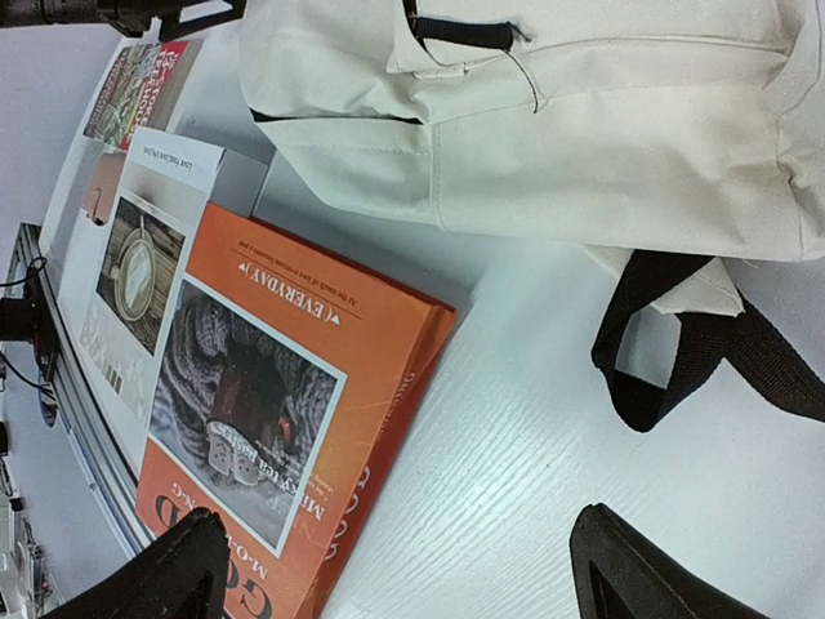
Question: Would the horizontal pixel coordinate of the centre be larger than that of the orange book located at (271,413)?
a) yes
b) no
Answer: a

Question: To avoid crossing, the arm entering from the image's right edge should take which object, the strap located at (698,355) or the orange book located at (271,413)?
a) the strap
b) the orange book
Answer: a

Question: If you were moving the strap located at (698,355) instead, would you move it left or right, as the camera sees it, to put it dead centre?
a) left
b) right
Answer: a

